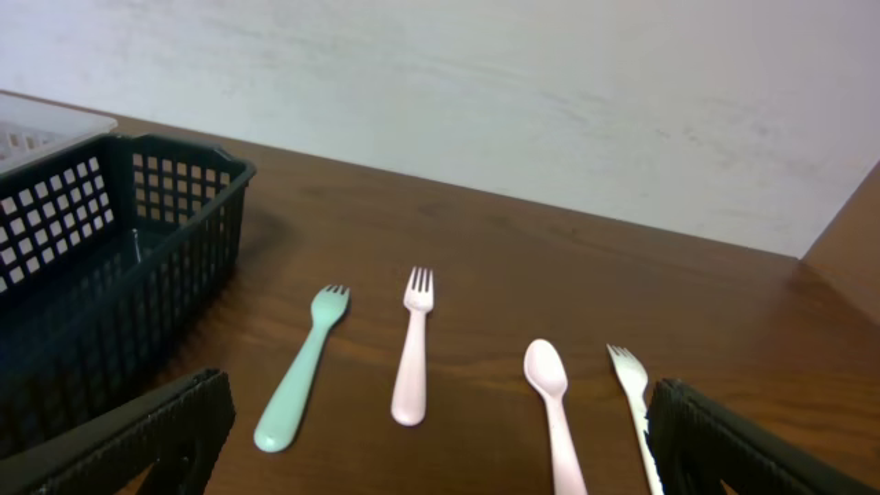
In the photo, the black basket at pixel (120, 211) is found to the left of the gripper.
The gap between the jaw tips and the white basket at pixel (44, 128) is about 429 millimetres.
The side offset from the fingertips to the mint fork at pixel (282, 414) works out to 91 millimetres left.
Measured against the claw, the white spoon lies right.
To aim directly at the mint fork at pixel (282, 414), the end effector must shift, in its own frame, down.
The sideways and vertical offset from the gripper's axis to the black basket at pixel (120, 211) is 265 millimetres left and 56 millimetres down.
